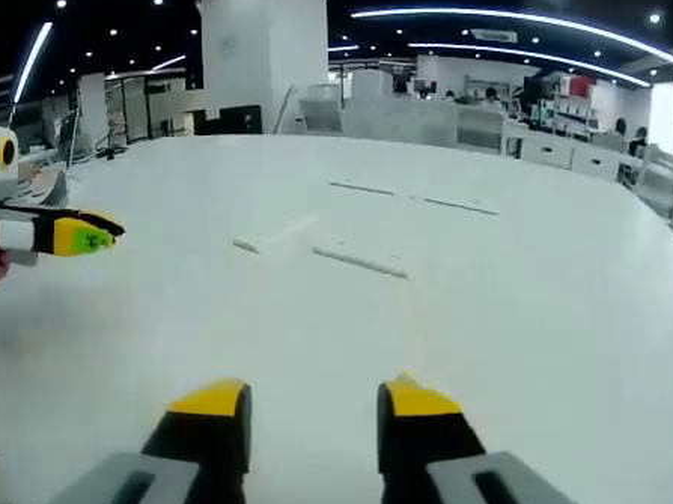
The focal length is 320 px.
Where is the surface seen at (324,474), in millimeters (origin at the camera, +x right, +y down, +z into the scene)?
(-3, 107, 125)

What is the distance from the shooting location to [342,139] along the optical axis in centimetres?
115.5

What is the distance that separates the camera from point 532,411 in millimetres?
147

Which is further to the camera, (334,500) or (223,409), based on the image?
(334,500)

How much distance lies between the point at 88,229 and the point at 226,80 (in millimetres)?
3309

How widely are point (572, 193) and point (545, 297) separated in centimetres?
50.6

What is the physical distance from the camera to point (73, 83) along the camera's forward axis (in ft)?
14.02

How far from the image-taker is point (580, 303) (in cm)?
23.4

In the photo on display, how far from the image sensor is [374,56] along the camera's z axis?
4880 mm

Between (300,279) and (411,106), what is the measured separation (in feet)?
3.59

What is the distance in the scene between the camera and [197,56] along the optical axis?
294.8cm

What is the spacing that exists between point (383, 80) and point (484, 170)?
1.93m

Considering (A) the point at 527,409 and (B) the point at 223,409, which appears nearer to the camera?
(B) the point at 223,409

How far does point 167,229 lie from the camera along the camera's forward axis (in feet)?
1.26

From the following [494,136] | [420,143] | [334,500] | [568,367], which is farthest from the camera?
[494,136]

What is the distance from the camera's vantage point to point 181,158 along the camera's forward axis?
88.2 centimetres

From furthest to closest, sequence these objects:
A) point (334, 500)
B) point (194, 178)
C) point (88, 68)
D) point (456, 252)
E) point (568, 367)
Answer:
point (88, 68)
point (194, 178)
point (456, 252)
point (568, 367)
point (334, 500)

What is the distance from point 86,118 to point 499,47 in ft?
28.06

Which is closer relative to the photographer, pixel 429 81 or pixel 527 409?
pixel 527 409

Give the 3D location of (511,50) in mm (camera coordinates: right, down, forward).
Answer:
(3319, -3596, 4327)

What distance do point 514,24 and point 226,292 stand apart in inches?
242.71

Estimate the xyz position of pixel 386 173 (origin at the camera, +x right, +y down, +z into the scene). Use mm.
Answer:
(104, -160, 640)

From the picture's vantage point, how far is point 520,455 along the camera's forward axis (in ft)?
0.40
